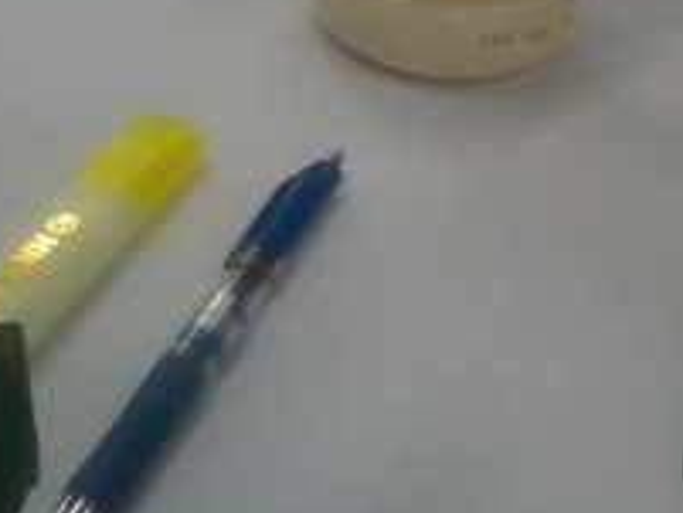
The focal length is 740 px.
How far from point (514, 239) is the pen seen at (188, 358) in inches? 4.2
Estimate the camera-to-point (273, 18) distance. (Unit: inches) 12.1
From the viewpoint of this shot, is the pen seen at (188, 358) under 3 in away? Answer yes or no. no
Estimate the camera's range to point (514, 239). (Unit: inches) 8.7
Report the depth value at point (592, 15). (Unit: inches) 13.4
